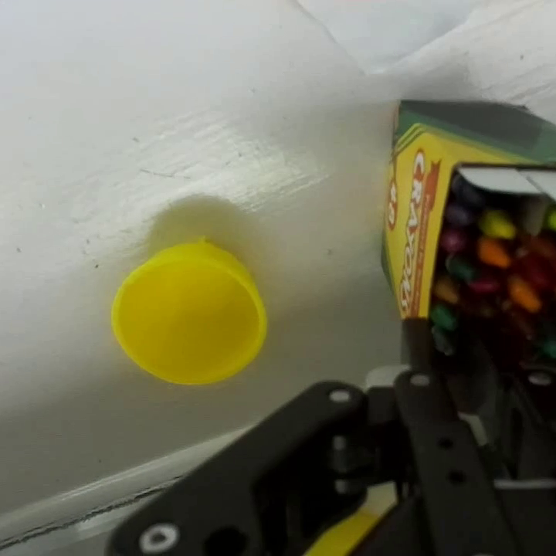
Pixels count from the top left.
Input: Could you tell me the width of the yellow cup near [190, 315]? (in inches)
Output: Around 2.4 inches.
Input: From where this photo was taken, how far away is the yellow cup near [190, 315]? (in inches)
Output: Around 10.0 inches.
Input: What's the depth of the crayon box near [416, 224] in this frame? (in inches)
Output: Around 7.5 inches.
